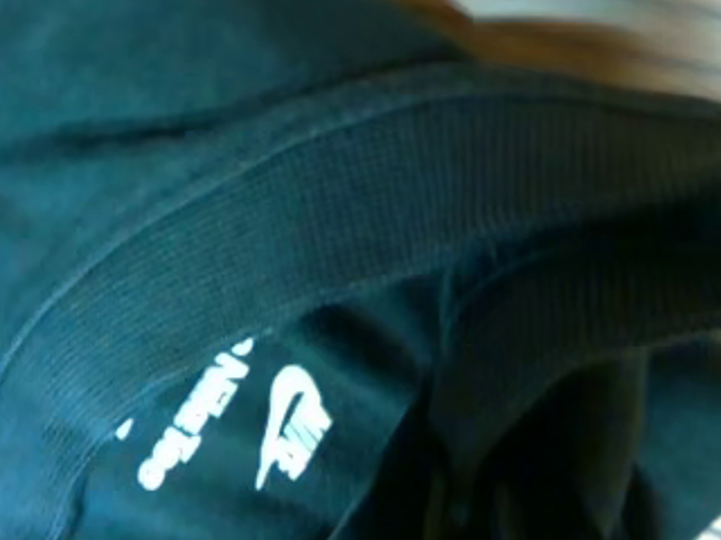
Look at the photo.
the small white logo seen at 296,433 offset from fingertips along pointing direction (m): 0.021
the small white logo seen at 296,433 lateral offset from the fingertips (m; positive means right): -0.029
